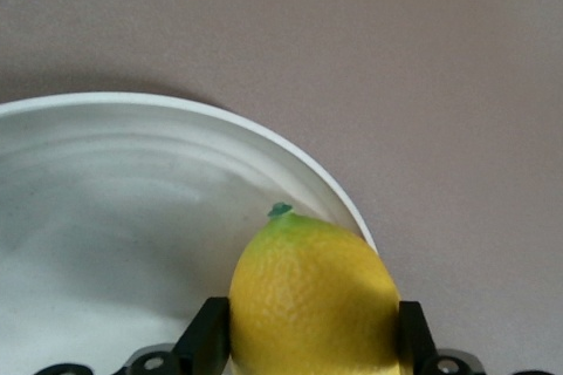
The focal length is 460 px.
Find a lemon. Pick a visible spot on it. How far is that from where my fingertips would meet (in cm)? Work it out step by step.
Where the fingertips would meet: at (313, 334), depth ≈ 16.4 cm
Lemon: at (315, 321), depth ≈ 13.5 cm
Forward = object depth − fingertip depth = 13.5 − 16.4 = -2.9 cm
Right of the fingertips ≈ 0.2 cm
Down from the fingertips ≈ -1.5 cm
Total distance = √(forward² + right² + down²) = √((-2.9)² + 0.2² + (-1.5)²) = 3.3 cm
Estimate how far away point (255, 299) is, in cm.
14.1
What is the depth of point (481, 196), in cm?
23.1
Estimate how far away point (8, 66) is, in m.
0.13
